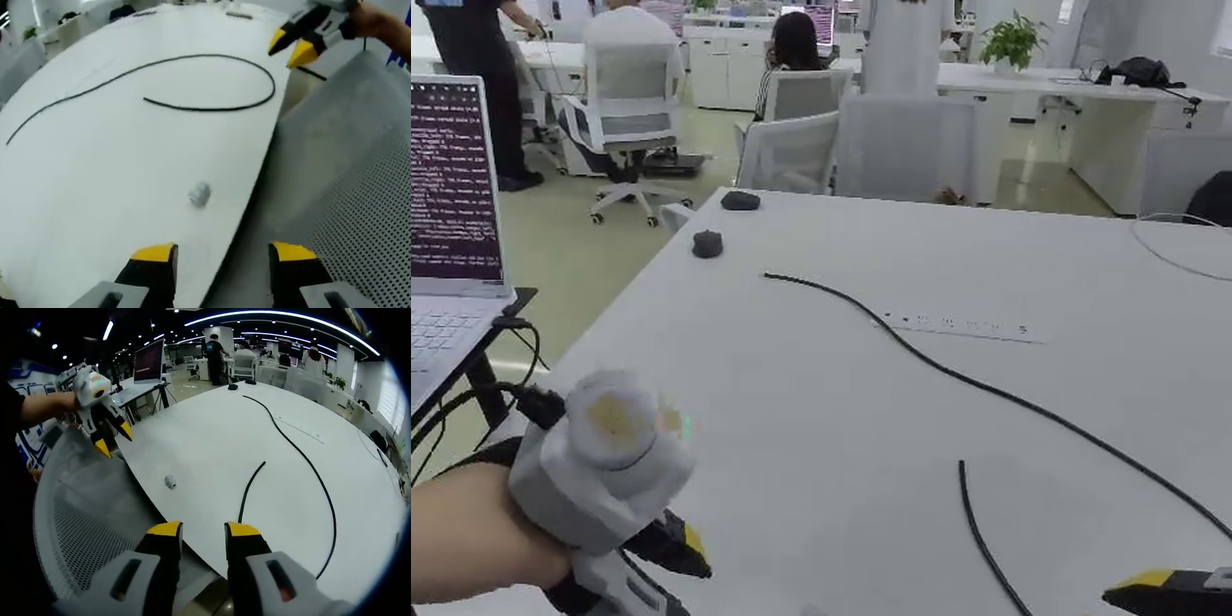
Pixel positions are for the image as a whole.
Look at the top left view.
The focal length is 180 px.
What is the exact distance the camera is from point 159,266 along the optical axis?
7.5 cm

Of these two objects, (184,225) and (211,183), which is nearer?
(184,225)

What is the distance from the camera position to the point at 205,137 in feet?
1.07

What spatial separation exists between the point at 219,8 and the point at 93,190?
1372 millimetres

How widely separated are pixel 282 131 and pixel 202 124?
0.16 m

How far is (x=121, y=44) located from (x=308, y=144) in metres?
0.76

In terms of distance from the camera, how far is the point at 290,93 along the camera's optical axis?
1582 millimetres

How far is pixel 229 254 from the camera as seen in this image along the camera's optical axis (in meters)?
0.23

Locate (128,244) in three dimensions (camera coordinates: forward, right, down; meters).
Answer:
(0.217, -0.112, 0.124)

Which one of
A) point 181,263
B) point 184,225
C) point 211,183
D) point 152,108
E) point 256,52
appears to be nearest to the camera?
point 181,263

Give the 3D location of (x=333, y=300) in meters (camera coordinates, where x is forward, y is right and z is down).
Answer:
(0.041, 0.049, 0.058)

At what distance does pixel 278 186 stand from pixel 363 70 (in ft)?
0.74

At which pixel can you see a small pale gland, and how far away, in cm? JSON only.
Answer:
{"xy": [199, 194], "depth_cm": 26.1}

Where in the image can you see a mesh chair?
[358,170]

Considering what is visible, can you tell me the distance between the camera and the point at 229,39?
608 millimetres

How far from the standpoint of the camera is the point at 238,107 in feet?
1.23

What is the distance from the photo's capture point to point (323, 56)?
168.0 cm

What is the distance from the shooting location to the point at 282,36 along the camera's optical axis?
21.2cm

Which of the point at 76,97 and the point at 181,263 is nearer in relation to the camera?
the point at 181,263
